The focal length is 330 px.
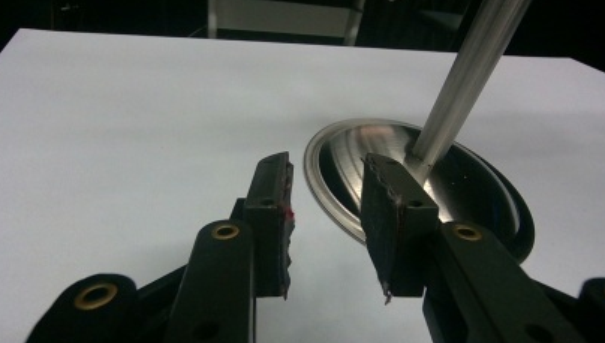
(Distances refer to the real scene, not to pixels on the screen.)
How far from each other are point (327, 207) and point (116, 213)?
0.351ft

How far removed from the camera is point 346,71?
0.35 meters

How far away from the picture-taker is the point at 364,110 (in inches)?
11.32

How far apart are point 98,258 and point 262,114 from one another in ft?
0.50

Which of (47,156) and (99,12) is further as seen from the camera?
(99,12)

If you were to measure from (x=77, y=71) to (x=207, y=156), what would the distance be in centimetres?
14.9

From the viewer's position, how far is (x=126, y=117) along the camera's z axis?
0.714ft

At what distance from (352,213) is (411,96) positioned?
19.9 centimetres

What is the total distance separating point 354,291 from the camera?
0.478 feet

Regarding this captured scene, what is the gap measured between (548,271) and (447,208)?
59 millimetres

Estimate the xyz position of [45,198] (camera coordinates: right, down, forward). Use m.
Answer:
(-0.125, 0.013, 0.154)

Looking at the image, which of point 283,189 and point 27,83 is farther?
point 27,83

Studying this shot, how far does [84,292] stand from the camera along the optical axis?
5.6 cm

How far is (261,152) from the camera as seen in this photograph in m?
0.21

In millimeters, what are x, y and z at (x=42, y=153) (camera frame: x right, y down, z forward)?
(-145, -10, 177)

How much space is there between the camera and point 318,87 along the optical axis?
0.31m

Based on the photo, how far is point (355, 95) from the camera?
30.8 centimetres

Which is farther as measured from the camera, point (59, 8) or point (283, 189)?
point (59, 8)

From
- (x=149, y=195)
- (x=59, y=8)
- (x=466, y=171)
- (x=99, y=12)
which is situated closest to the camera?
(x=149, y=195)

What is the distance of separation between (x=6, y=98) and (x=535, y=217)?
1.161 ft

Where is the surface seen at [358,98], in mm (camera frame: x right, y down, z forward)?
(52, -69, 306)

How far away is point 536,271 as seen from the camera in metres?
0.17

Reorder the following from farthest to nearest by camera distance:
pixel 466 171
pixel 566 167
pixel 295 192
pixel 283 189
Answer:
pixel 566 167
pixel 466 171
pixel 295 192
pixel 283 189
